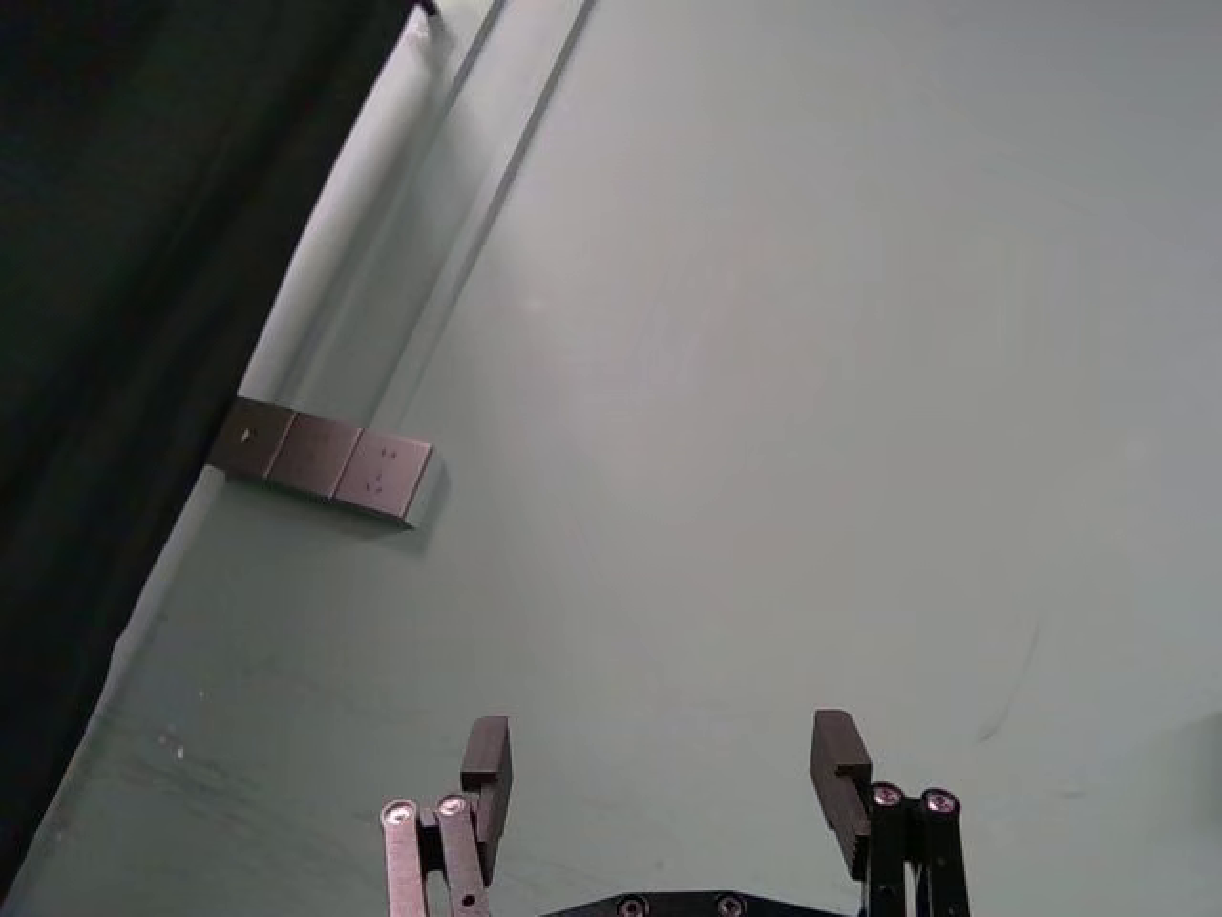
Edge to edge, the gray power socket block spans 8.6 cm.
